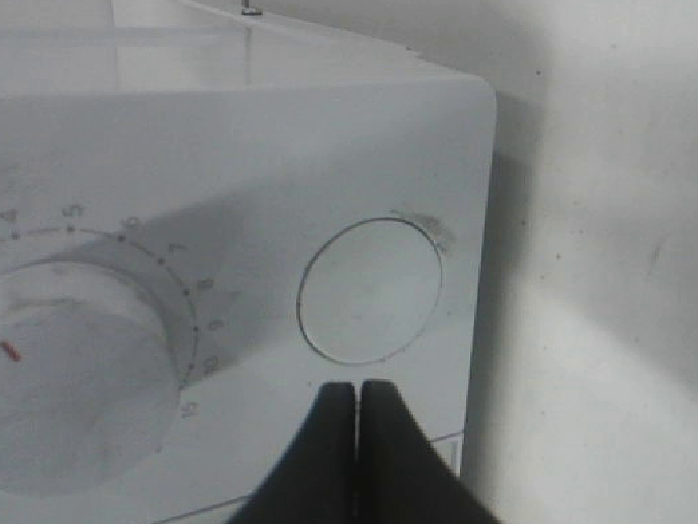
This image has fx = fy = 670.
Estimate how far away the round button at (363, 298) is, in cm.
14.9
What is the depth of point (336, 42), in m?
0.200
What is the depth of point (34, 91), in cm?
11.2
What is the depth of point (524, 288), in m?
0.173
